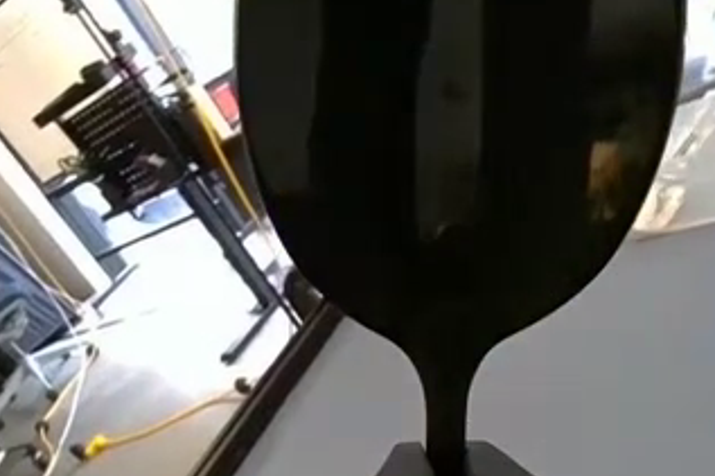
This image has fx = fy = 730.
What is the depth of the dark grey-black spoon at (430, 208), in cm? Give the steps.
Actual size ≈ 4.4 cm
Endpoints: (265, 208), (637, 208)
Apparent size = 637 - 265 = 372 px
Depth = focal length * actual size / apparent size = 730 * 4.4 / 372 = 8.6 cm
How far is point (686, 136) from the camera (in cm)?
41.0
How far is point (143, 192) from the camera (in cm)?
255.7
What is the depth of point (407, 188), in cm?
8.5
